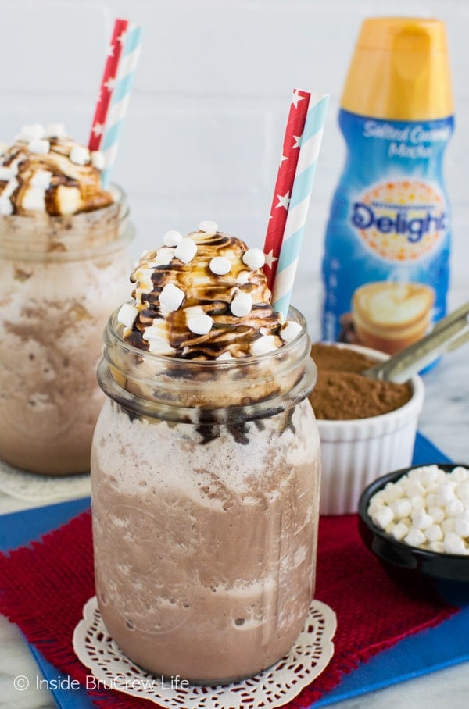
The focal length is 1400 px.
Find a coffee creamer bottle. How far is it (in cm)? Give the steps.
Position in the image: (390, 188)
Endpoints: (378, 347), (404, 19)
Size in pixels = √((404 − 378)² + (347 − 19)²) = 329 px
Physical size ≈ 17.0 cm
Distance = focal length × physical size / size in pixels = 1400 × 17.0 / 329 = 72.3 cm
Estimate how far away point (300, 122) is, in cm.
47.3
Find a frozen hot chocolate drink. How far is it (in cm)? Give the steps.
Position in the image: (204, 466)
Endpoints: (204, 222), (207, 682)
Size in pixels = √((207 − 204)² + (682 − 222)²) = 460 px
Physical size ≈ 15.5 cm
Distance = focal length × physical size / size in pixels = 1400 × 15.5 / 460 = 47.2 cm
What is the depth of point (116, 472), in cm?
47.4
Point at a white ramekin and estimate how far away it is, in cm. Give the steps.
Position in the image: (366, 447)
Endpoints: (320, 513), (416, 375)
Size in pixels = √((416 − 320)² + (513 − 375)²) = 168 px
Physical size ≈ 7.4 cm
Distance = focal length × physical size / size in pixels = 1400 × 7.4 / 168 = 61.7 cm
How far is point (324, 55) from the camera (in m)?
0.890
